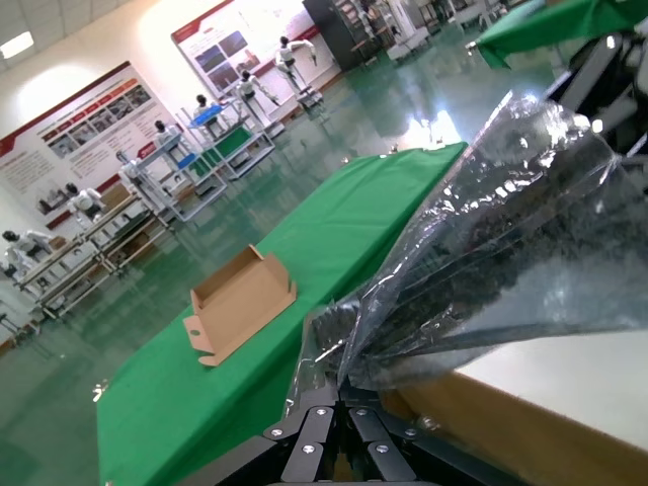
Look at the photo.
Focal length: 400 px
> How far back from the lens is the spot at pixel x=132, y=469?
78 centimeters
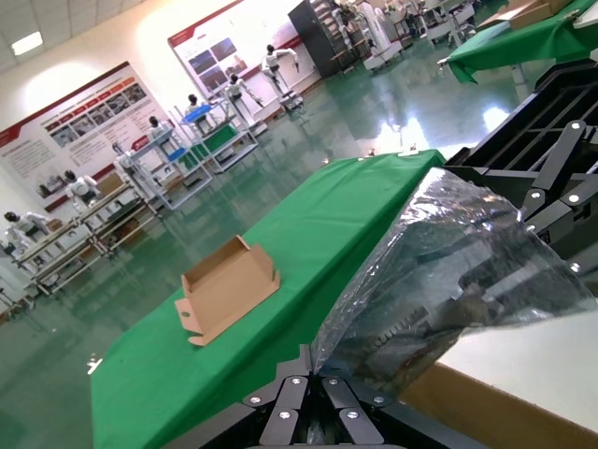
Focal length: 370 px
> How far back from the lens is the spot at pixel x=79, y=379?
309 centimeters
